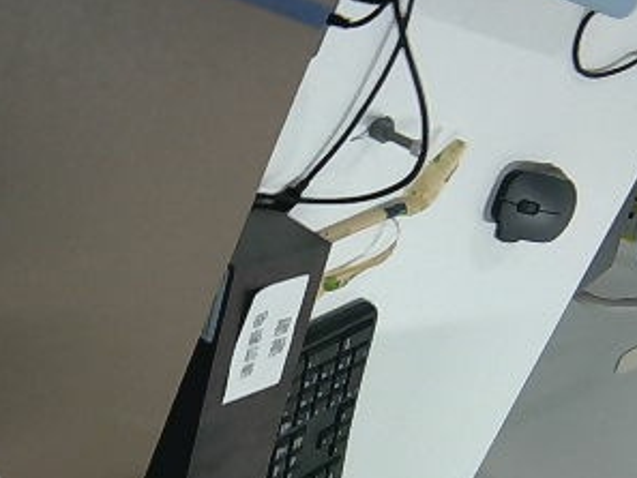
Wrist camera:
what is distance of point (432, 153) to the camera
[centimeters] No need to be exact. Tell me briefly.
In camera coordinates, point (432, 153) has a depth of 76 cm.
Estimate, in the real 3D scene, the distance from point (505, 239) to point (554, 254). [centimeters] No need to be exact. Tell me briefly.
The distance of point (505, 239) from point (554, 254) is about 14 cm.
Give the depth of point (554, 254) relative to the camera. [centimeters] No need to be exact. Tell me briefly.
In this image, the depth of point (554, 254) is roughly 101 cm.
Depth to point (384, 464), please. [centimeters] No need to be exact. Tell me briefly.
Point (384, 464) lies at roughly 97 cm from the camera.
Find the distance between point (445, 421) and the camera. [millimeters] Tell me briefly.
The distance from the camera to point (445, 421) is 1018 mm.
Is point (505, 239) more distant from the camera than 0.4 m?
yes
